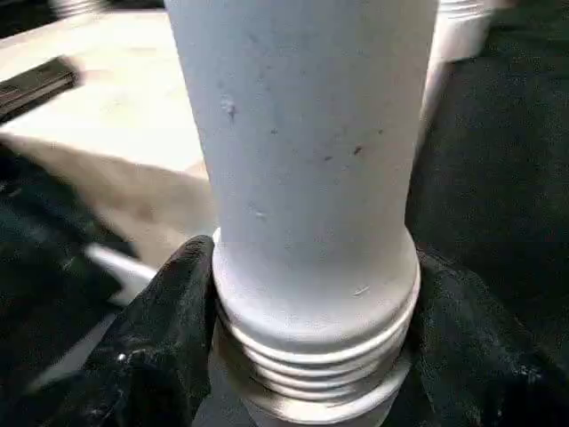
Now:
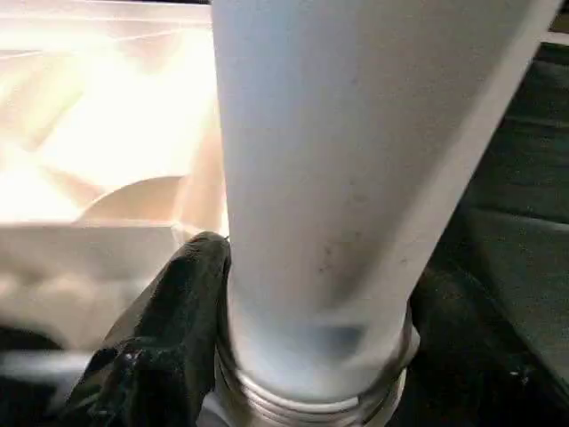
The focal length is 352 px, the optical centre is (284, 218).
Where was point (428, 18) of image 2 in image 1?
out of view
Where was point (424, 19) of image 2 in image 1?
out of view
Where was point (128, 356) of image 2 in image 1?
on the gripper
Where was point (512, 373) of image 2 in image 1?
on the gripper
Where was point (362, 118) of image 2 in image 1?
out of view
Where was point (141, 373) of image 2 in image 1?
on the gripper
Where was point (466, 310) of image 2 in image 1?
on the gripper
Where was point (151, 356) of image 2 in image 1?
on the gripper
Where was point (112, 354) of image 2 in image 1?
on the gripper
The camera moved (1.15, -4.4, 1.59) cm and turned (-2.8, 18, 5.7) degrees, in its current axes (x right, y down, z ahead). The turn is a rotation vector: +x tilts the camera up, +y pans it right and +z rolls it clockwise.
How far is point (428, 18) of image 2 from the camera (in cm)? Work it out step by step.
Match in image 1: out of view, so can't triangulate
Depth by eye ~ 3.7 cm
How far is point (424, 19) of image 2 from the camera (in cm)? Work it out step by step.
Match in image 1: out of view, so can't triangulate
Depth by eye ~ 3.7 cm
